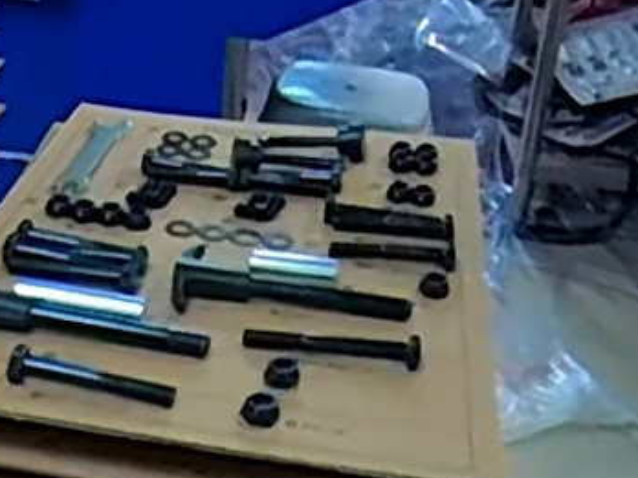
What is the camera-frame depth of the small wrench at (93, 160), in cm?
72.3
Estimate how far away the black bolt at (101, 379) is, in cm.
48.3
